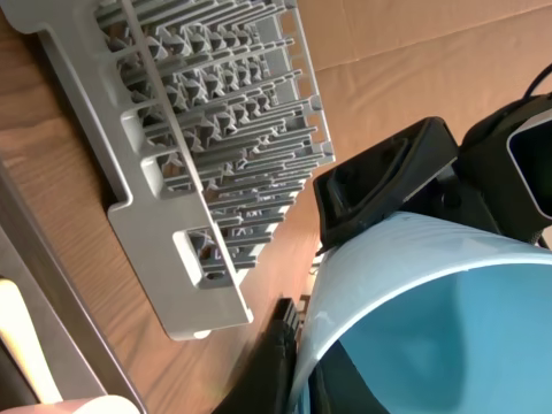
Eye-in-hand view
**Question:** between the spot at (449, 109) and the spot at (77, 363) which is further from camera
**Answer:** The spot at (449, 109)

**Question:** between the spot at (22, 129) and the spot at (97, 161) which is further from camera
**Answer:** The spot at (97, 161)

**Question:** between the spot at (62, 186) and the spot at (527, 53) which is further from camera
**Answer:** The spot at (527, 53)

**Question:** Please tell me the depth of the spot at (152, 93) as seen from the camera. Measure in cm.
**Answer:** Approximately 29.2 cm

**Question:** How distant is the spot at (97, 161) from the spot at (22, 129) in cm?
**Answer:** Approximately 6.7 cm

